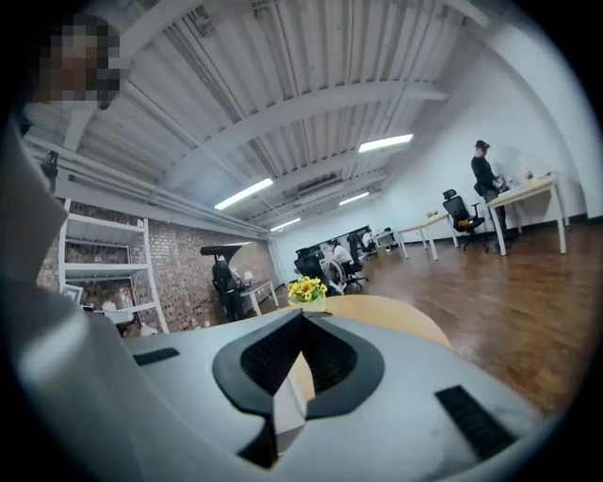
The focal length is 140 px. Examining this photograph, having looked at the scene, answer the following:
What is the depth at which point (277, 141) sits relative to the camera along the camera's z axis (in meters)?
2.207

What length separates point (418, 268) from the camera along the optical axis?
2322 mm

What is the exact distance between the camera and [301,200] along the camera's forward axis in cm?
423.8

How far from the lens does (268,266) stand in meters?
5.572

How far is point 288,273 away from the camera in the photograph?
562.8cm

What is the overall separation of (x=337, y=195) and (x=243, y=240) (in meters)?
3.664

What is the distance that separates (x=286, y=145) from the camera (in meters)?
2.377

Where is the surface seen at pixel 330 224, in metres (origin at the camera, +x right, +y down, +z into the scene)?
(1.076, -0.493, 5.356)

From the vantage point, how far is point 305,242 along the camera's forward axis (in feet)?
17.984

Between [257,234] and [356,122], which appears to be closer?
[356,122]

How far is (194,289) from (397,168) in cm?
609.4

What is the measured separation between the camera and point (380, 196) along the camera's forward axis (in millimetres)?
5084

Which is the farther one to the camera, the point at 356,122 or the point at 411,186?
the point at 411,186

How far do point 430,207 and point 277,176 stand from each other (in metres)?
3.997

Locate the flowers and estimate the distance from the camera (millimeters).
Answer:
(307, 289), 615 millimeters

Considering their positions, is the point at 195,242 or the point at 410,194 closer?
the point at 195,242

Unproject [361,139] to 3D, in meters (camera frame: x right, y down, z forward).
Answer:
(1.351, -2.230, 2.733)

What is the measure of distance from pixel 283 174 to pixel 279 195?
0.824m
